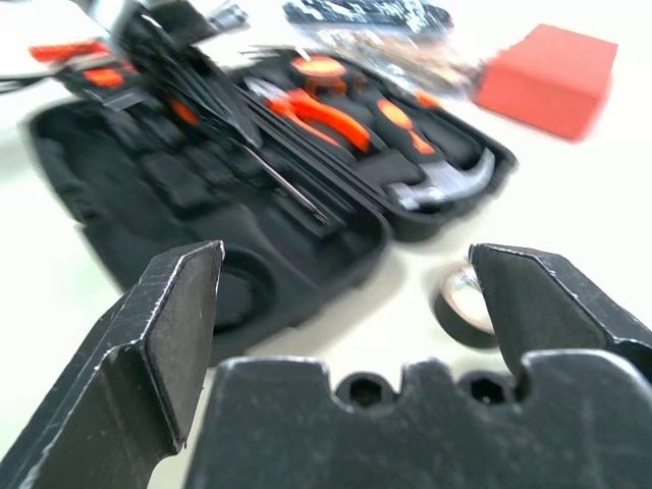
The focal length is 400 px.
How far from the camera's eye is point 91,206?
0.736 feet

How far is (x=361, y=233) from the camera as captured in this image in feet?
0.796

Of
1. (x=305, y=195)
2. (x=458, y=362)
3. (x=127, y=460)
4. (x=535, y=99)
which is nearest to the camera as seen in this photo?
(x=127, y=460)

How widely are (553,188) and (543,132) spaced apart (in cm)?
10.7

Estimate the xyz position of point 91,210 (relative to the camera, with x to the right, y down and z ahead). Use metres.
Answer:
(-0.128, -0.017, 0.221)

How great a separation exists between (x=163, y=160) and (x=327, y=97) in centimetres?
16.0

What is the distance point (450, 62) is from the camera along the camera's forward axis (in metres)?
0.462

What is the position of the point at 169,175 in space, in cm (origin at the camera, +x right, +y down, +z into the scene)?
(-9.8, -4.2, 25.8)

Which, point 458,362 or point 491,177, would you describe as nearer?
point 458,362

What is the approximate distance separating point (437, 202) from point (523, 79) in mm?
230

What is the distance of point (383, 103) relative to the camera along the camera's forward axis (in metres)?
0.347

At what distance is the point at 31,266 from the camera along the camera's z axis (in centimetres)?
22.0

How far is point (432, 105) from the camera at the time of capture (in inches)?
13.95

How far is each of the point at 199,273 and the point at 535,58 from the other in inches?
18.17

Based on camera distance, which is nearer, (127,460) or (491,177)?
(127,460)

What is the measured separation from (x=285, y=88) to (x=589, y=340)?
350mm

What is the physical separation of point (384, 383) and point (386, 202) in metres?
0.210

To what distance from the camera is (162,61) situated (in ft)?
0.869

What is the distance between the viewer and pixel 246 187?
26.3cm

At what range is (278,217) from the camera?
9.60 inches

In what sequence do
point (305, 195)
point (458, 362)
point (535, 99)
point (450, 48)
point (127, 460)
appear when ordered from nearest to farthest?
point (127, 460) < point (458, 362) < point (305, 195) < point (535, 99) < point (450, 48)

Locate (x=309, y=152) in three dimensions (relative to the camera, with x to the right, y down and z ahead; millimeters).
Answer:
(-10, -62, 285)

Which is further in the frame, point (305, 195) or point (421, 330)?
point (305, 195)
